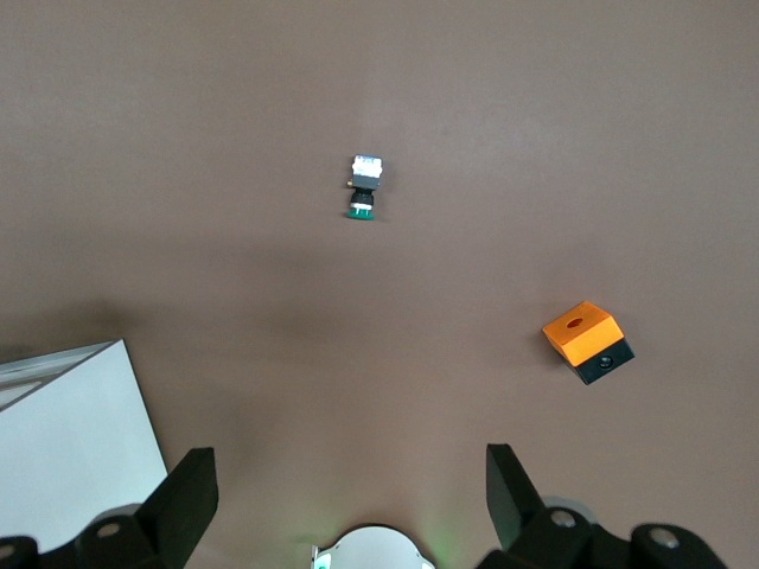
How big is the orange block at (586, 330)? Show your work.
Actual size: about 7.7 cm
Endpoints: (556, 350), (610, 315)
Size in pixels = sqrt((610 - 556)^2 + (350 - 315)^2) = 64 px
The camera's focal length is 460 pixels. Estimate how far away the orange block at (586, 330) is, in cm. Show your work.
Distance from the camera = focal length * actual size / size in pixels = 460 * 7.7 / 64 = 55.3 cm
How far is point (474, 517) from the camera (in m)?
0.708
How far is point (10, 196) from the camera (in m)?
0.604
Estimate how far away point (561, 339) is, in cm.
58.2
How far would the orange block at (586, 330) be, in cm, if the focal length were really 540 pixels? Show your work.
Distance from the camera = focal length * actual size / size in pixels = 540 * 7.7 / 64 = 65.0 cm
